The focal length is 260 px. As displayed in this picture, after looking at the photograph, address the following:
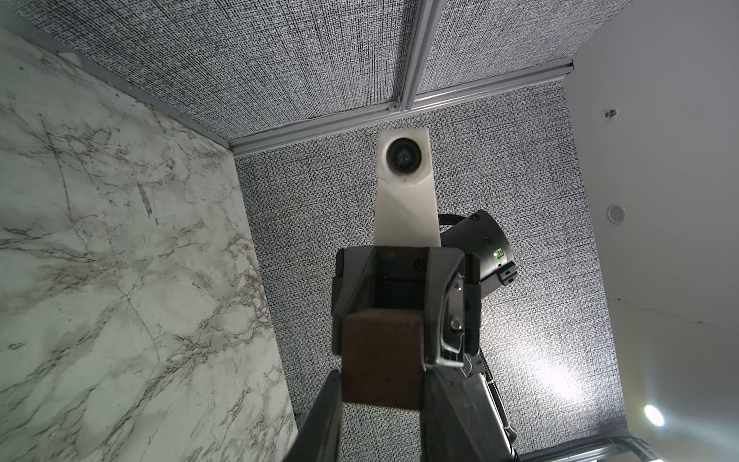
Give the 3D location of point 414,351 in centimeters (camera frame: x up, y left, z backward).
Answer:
(-3.8, -1.2, -9.1)

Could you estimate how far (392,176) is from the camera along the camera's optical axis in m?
0.17

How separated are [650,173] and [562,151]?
7.64 inches

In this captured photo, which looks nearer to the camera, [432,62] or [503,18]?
[503,18]

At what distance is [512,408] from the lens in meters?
0.75

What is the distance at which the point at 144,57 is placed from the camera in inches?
14.84

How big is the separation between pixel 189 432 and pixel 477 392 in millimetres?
387

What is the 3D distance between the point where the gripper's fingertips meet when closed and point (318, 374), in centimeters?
74.3

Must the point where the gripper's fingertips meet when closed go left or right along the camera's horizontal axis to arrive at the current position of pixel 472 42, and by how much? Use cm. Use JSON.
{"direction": "right", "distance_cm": 19.1}

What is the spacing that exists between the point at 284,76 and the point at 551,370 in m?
0.98

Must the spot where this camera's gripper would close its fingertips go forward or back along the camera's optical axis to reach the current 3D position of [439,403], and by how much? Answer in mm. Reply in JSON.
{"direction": "back", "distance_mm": 18}

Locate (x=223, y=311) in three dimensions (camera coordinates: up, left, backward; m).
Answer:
(-0.130, 0.294, -0.484)

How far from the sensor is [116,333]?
29.1 centimetres

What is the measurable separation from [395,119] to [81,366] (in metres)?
0.70

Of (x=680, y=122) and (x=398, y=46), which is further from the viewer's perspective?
(x=680, y=122)

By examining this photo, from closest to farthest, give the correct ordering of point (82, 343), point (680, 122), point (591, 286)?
point (82, 343), point (680, 122), point (591, 286)

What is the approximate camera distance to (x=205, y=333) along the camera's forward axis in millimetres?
424

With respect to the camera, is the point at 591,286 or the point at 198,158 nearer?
the point at 198,158

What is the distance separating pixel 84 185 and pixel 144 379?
0.22 meters

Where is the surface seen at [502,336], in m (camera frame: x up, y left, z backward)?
(-0.266, -0.351, -0.744)

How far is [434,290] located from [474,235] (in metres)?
0.14

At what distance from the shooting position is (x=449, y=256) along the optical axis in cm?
14.3

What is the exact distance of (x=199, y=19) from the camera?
1.154 feet

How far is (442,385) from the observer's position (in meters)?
0.09

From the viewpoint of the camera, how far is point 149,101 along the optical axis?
0.43 m

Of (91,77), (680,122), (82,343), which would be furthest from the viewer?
(680,122)

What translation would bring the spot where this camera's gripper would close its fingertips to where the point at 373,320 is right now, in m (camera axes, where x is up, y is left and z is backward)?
(0.022, 0.002, 0.000)
